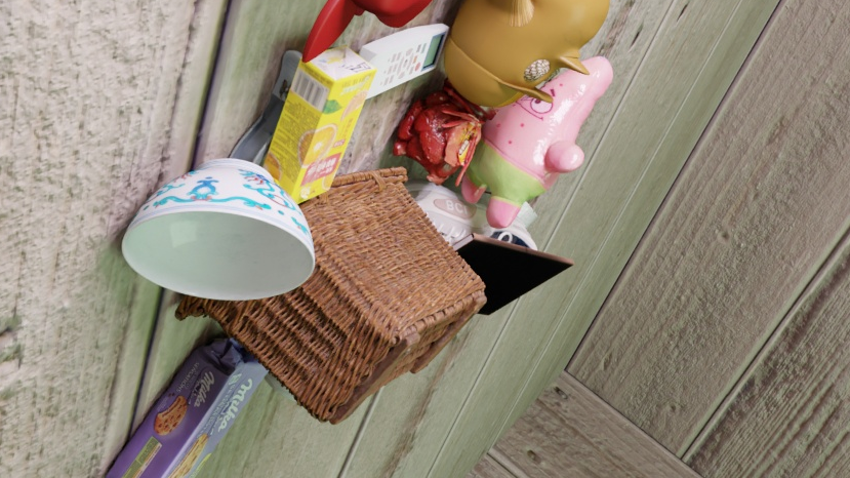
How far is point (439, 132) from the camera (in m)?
1.00
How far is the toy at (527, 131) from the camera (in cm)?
109.8
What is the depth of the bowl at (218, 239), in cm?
75.6
